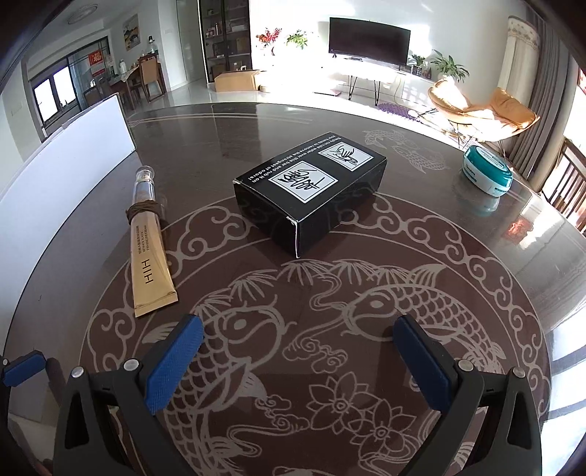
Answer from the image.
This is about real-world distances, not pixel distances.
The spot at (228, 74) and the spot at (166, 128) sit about 269.9 centimeters from each other.
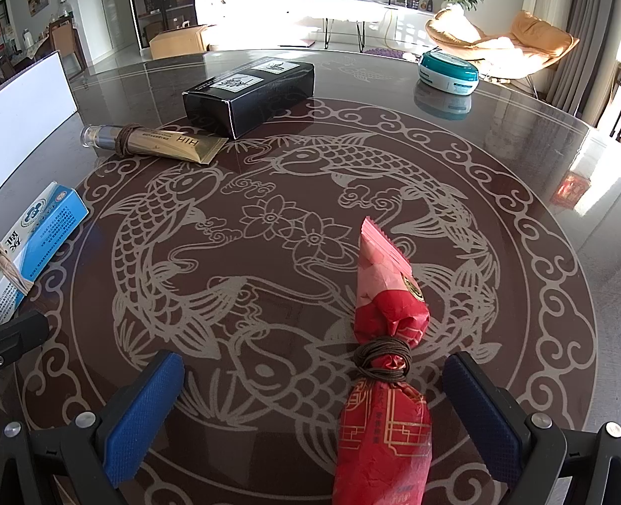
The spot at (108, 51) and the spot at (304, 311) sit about 494.7 centimeters from each other.
